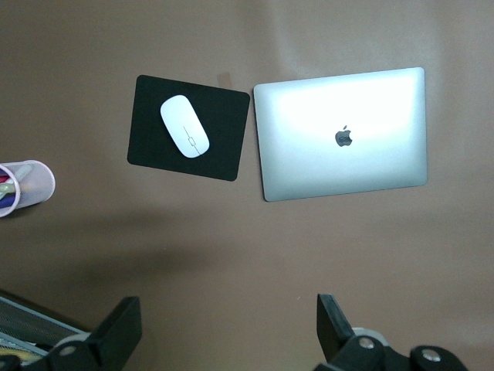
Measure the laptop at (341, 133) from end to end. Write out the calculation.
Actual span ≈ 30.3 cm
Edges: (258, 143), (425, 125)
Span in the image = √((425 - 258)² + (143 - 125)²) = 168 px
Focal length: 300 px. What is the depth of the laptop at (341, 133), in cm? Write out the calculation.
Distance from the camera = focal length × actual span / span in the image = 300 × 30.3 / 168 = 54.1 cm
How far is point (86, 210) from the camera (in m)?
0.57
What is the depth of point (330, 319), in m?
0.12
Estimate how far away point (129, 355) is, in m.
0.14
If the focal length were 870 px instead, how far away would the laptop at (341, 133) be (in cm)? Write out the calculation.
Distance from the camera = focal length × actual span / span in the image = 870 × 30.3 / 168 = 156.9 cm
